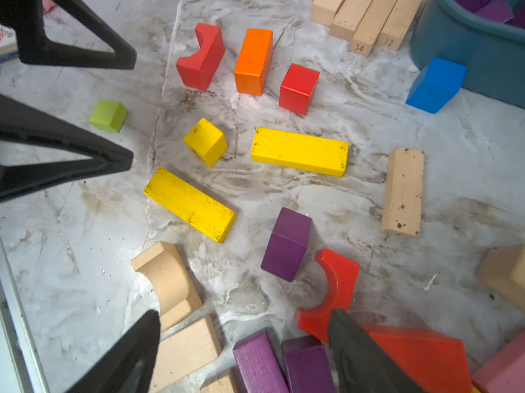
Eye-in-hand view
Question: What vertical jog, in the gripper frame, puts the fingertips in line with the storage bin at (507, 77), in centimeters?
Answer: up 8.7 cm

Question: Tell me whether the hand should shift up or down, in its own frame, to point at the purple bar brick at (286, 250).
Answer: down

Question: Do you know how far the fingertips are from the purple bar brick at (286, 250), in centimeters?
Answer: 9.2 cm

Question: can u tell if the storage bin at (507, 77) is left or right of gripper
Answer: right

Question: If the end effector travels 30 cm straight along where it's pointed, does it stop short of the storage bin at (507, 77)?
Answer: nope

